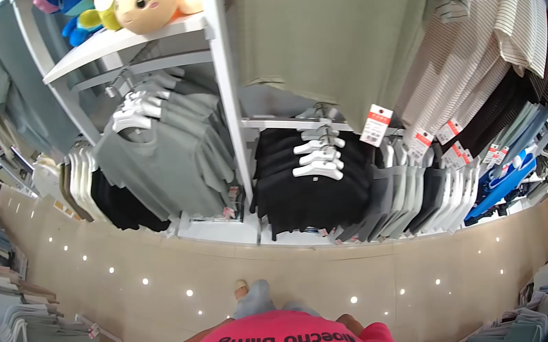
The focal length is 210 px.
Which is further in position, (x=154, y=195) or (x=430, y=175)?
(x=154, y=195)

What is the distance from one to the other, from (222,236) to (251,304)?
81.0 centimetres

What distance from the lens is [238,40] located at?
0.39 metres

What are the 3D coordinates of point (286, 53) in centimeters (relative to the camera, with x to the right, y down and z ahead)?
(3.1, -26.9, 43.3)

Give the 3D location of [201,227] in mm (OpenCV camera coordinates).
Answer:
(-518, 407, 1421)

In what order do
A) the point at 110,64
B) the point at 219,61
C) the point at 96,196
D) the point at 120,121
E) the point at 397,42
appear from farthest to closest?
1. the point at 96,196
2. the point at 110,64
3. the point at 120,121
4. the point at 219,61
5. the point at 397,42

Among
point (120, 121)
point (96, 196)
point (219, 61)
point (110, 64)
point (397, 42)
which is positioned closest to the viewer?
point (397, 42)

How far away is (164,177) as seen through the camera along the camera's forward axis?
0.76m

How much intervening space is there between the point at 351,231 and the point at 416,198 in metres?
0.40

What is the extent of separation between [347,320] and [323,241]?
27.88 inches

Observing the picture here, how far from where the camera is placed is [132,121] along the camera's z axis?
49.2cm

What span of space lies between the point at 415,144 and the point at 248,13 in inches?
20.16

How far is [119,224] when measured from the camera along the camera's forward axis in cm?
90.0

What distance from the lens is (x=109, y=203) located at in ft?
2.57

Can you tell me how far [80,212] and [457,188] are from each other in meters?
2.13

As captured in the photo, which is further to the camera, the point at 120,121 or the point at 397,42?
the point at 120,121

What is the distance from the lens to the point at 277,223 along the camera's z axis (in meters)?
1.10

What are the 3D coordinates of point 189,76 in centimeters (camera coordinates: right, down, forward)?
(-31.0, -34.8, 68.5)

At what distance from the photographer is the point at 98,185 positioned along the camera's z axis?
773 millimetres

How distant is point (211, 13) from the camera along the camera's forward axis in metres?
0.29

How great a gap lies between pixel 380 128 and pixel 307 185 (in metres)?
0.44

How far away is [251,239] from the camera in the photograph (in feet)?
4.51
